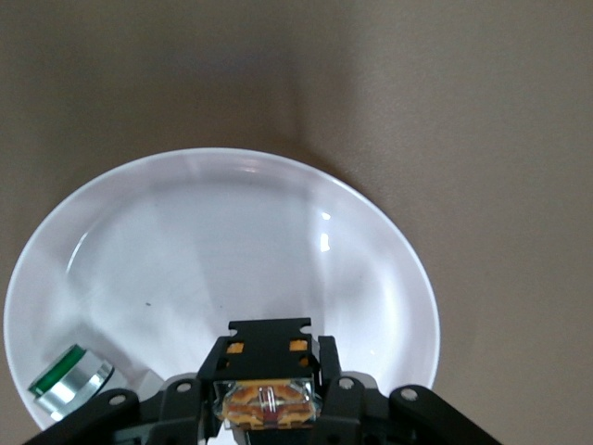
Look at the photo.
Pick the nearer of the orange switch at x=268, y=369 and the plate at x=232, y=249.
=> It looks like the orange switch is nearer.
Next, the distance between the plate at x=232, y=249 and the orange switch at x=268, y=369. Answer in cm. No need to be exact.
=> Roughly 5 centimeters in a straight line.
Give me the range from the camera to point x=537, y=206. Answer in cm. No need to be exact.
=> I'd estimate 16 centimeters.
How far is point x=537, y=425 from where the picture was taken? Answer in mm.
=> Looks like 196 millimeters.
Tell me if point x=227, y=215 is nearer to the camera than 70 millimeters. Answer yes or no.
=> No
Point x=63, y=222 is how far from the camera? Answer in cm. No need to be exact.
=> Roughly 14 centimeters from the viewpoint.
